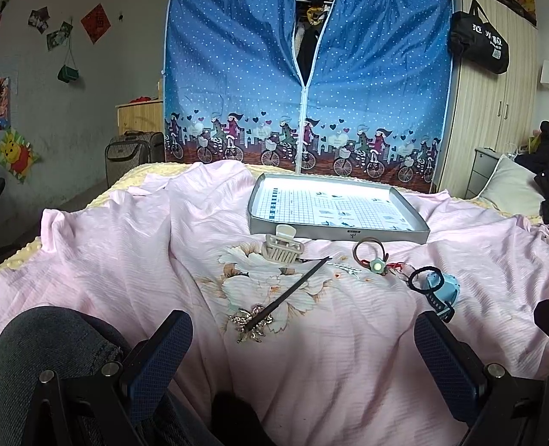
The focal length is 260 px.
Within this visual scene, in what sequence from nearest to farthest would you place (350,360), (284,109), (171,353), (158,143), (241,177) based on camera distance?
1. (171,353)
2. (350,360)
3. (241,177)
4. (284,109)
5. (158,143)

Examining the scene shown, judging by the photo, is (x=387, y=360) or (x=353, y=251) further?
(x=353, y=251)

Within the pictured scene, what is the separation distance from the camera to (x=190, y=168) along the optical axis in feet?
2.014

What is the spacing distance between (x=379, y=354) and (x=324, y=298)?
88 millimetres

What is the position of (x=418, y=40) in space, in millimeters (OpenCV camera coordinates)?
(691, -946, 946)

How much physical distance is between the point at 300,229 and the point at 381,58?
1.115 m

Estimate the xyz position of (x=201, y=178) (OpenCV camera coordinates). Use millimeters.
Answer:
(-171, -105, 594)

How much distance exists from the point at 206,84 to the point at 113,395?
1400mm

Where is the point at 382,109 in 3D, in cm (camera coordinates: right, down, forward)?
(51.4, -56.5, 112.4)

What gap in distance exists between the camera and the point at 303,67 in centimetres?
112.4

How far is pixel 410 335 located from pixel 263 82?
1.233 m

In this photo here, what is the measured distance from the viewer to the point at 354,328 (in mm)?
247

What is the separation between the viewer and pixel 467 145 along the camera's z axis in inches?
46.41

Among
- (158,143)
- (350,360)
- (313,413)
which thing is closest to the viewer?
(313,413)

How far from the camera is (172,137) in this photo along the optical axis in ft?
4.405

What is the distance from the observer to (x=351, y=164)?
126.9 centimetres

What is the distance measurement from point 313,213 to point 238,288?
30.8 centimetres

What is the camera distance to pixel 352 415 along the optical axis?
0.602 ft

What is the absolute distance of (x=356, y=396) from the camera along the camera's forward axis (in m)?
0.197

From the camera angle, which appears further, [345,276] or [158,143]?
[158,143]

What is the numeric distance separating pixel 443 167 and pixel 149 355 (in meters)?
1.611

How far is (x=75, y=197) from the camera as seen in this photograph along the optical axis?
72.68 inches

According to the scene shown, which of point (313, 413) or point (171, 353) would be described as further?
point (313, 413)
